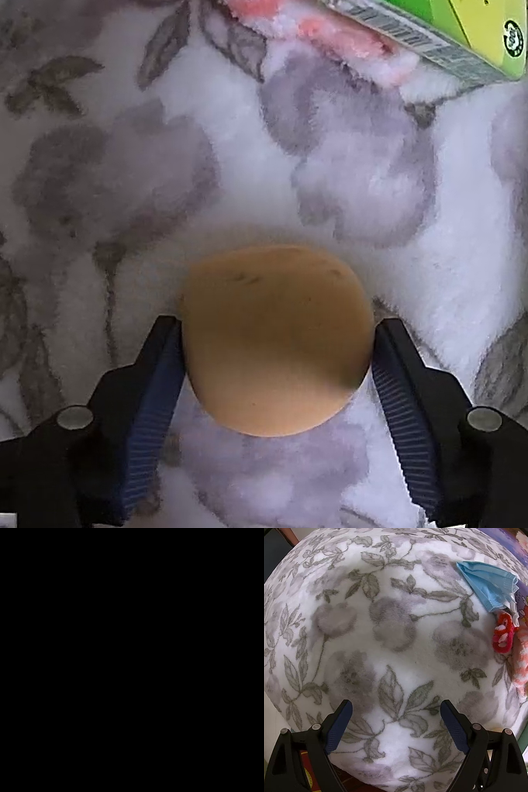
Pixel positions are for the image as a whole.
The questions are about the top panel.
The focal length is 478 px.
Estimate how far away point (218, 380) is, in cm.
10.3
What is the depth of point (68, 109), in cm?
14.1
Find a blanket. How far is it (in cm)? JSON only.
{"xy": [112, 137], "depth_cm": 13.9}
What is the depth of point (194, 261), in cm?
13.1
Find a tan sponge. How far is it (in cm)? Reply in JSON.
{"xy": [278, 339], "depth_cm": 10.4}
